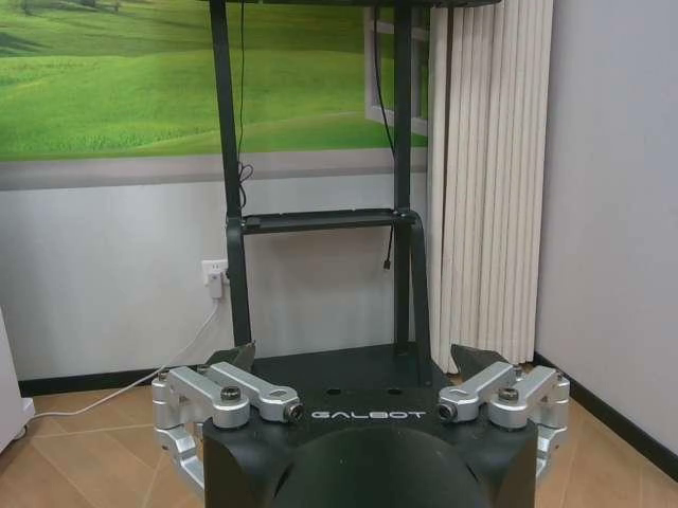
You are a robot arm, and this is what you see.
Q1. Checking: how far is the surface at (21, 348) from the surface at (532, 300), in m? Leave out the unit.
A1. 1.72

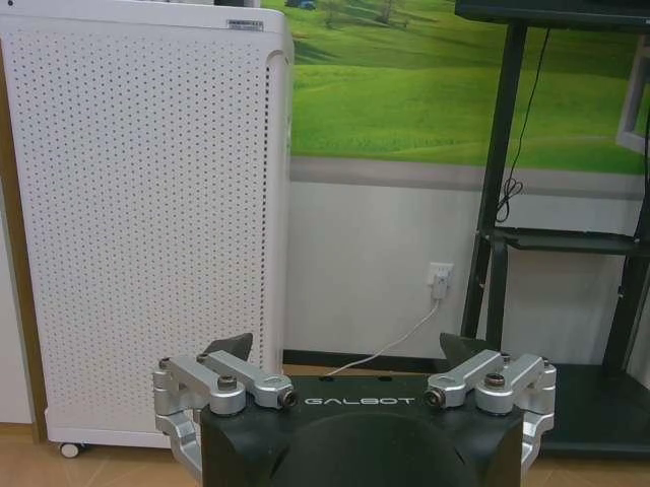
Q2. Checking: how far is the surface at (193, 125) from the surface at (575, 98), in m? Leave out the unit.
A2. 1.18

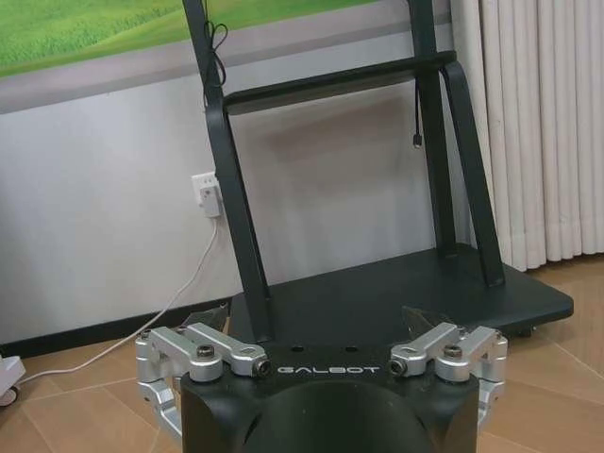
Q3. Checking: how far is the surface at (507, 276) from the surface at (349, 112), in m? Leave out the unit.
A3. 0.57

